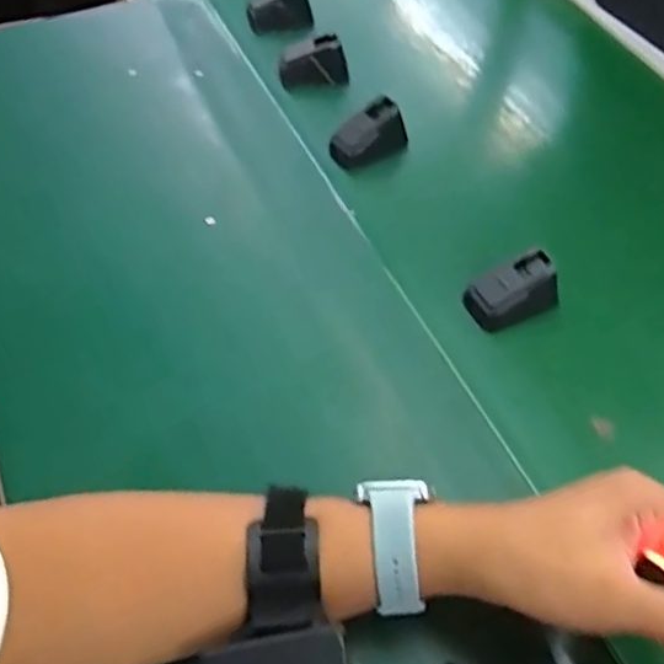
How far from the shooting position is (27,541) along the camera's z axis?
36.5 cm

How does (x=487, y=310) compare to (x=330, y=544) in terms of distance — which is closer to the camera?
(x=330, y=544)

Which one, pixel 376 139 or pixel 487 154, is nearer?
pixel 376 139

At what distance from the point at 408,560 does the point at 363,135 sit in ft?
1.275

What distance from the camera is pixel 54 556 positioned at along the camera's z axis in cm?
36.5

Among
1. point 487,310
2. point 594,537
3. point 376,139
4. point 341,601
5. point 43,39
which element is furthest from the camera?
point 43,39

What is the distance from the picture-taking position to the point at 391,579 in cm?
35.5

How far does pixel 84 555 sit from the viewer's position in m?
0.365

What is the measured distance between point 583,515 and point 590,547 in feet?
0.050

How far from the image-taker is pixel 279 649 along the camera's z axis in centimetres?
33.5

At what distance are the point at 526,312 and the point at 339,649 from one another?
0.969ft

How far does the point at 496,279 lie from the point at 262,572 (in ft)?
0.944

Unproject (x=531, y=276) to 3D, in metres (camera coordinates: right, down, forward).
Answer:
(0.147, -0.041, 0.521)

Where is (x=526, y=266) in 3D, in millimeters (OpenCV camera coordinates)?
(146, -49, 527)

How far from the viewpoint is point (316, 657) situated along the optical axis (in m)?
0.332

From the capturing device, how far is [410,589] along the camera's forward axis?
357 millimetres

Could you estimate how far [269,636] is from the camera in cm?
34.1

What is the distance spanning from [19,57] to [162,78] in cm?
14.8

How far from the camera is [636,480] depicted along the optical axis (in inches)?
13.37

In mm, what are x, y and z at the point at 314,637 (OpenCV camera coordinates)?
(-8, 142, 336)

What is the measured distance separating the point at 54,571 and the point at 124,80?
1.592ft

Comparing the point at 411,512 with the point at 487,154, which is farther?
the point at 487,154

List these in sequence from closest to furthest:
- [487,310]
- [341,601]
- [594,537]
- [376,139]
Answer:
1. [594,537]
2. [341,601]
3. [487,310]
4. [376,139]
